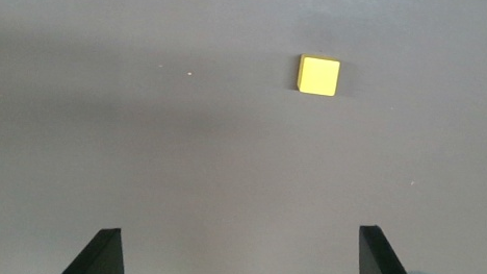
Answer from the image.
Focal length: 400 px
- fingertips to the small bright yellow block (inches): 16.3
